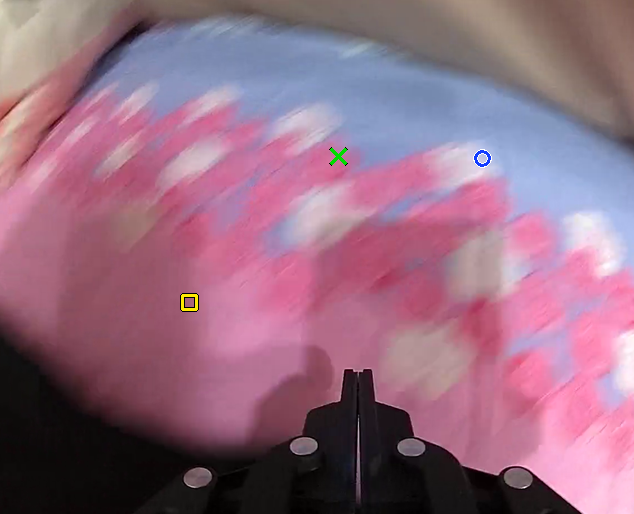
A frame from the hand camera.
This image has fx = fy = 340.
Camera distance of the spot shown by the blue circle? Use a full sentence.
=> In camera coordinates, the spot shown by the blue circle has a depth of 18.1 cm.
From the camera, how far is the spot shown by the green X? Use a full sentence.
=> The spot shown by the green X has a depth from the camera of 20.0 cm.
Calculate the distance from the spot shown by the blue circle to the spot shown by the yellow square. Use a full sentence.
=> The distance of the spot shown by the blue circle from the spot shown by the yellow square is about 18.6 cm.
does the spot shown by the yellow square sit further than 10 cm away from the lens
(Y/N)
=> Y
